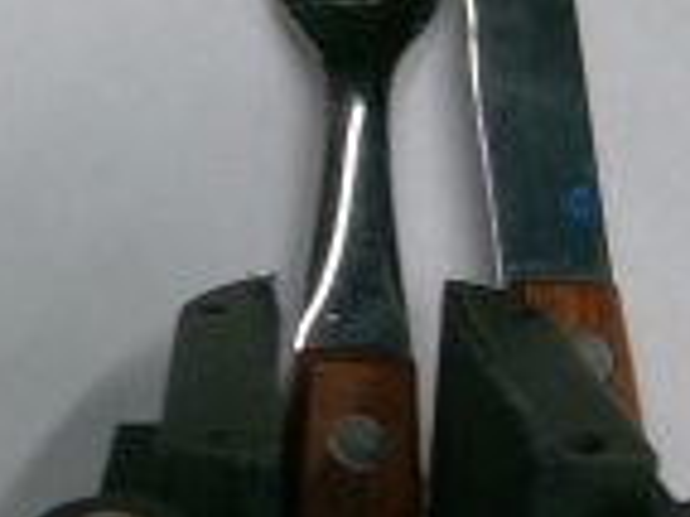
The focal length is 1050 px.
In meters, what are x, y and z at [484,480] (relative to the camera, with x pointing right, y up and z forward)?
(0.011, -0.018, 0.083)

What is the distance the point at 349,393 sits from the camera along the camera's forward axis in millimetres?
95

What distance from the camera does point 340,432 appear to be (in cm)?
9.3

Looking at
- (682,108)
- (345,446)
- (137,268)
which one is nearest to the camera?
(345,446)

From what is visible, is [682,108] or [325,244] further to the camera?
[682,108]

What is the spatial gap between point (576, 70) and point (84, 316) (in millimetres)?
68

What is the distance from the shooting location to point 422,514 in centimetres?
9.5

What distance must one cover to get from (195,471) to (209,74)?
7.2 cm

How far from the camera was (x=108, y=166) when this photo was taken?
126 mm

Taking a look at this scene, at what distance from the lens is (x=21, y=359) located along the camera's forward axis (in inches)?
4.46

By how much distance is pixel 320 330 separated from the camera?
0.098 m

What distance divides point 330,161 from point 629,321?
0.039 m

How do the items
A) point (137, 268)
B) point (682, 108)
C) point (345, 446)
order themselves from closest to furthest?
point (345, 446) < point (137, 268) < point (682, 108)

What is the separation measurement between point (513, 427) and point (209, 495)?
2.3 cm

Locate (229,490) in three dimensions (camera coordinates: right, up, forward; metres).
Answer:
(-0.008, -0.016, 0.073)

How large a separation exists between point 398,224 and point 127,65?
4.5cm

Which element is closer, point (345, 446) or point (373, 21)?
point (345, 446)

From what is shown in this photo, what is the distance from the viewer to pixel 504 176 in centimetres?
11.3

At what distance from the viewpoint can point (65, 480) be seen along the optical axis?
4.24 inches

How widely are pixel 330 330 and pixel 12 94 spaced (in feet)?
0.189

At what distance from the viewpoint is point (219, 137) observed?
5.12 inches

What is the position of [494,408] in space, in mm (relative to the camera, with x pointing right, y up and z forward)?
(11, -12, 82)

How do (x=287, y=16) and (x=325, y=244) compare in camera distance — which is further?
(x=287, y=16)
